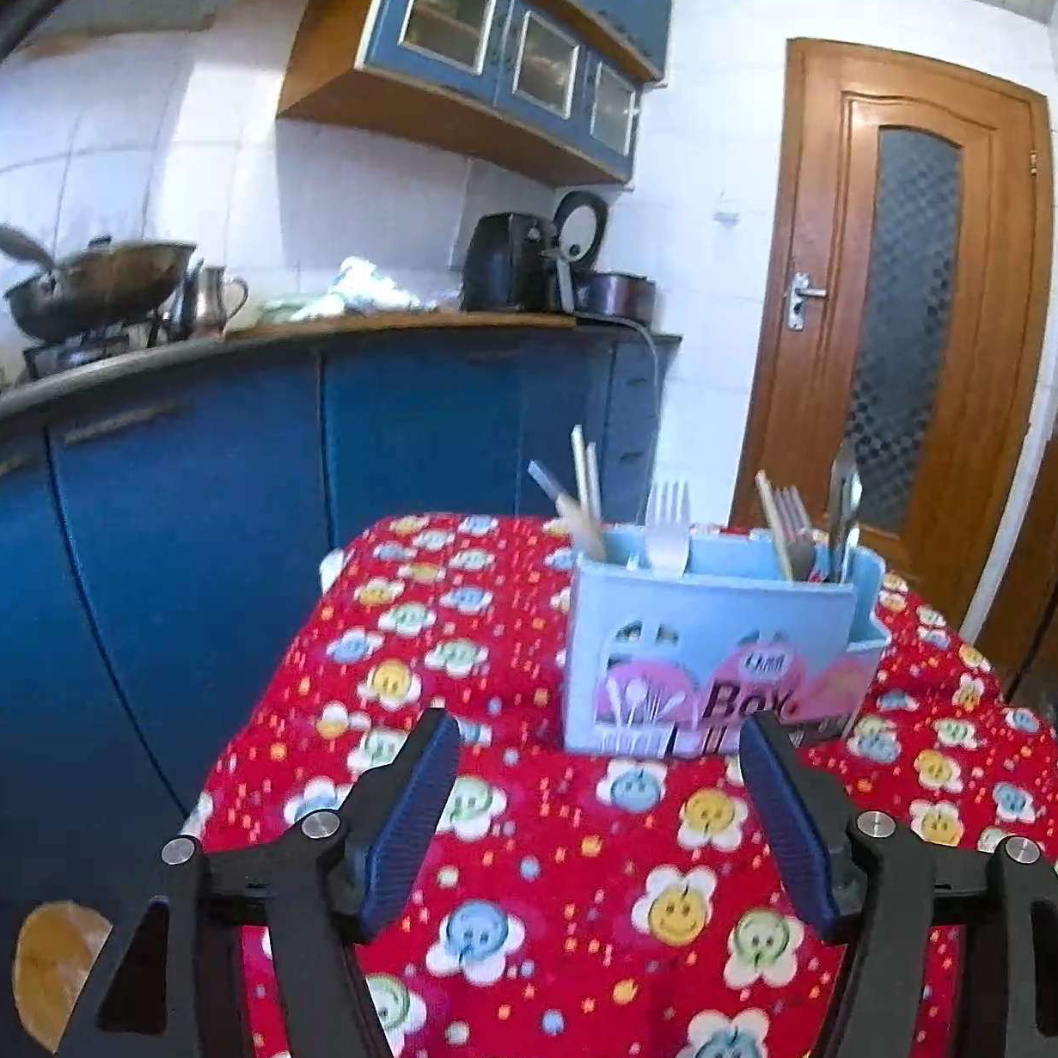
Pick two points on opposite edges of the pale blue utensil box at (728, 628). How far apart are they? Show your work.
Physical size ~ 12.6 cm
Edges: (722, 752), (733, 535)
Size in pixels = sqrt((733 - 722)**2 + (752 - 535)**2) = 217 px
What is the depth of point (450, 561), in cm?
46.2
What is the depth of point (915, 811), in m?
0.245
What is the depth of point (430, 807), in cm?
9.2
